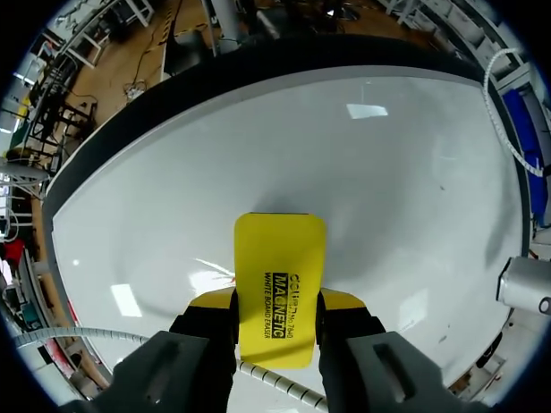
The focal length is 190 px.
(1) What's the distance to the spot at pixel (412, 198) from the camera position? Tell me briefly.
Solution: From the viewpoint of this photo, the spot at pixel (412, 198) is 0.128 m away.
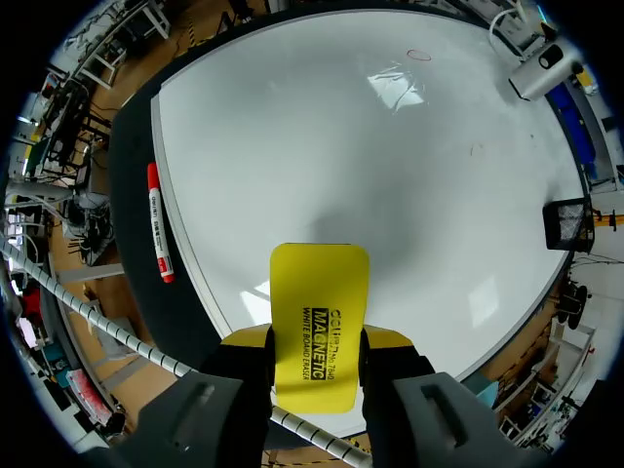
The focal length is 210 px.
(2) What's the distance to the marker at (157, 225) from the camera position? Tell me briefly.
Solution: From the viewpoint of this photo, the marker at (157, 225) is 0.180 m away.
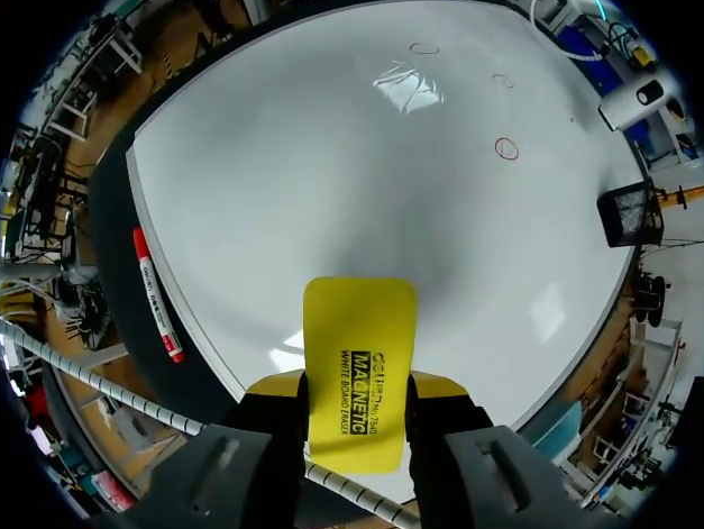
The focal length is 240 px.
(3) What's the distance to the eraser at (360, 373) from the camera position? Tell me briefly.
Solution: From the viewpoint of this photo, the eraser at (360, 373) is 0.087 m away.
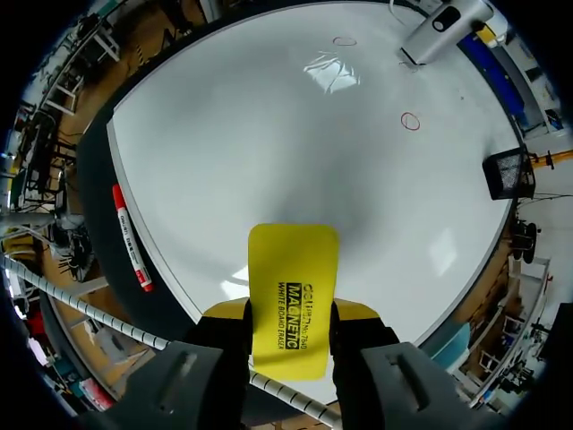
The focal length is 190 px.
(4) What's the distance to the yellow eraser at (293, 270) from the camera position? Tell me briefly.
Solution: From the viewpoint of this photo, the yellow eraser at (293, 270) is 0.093 m away.
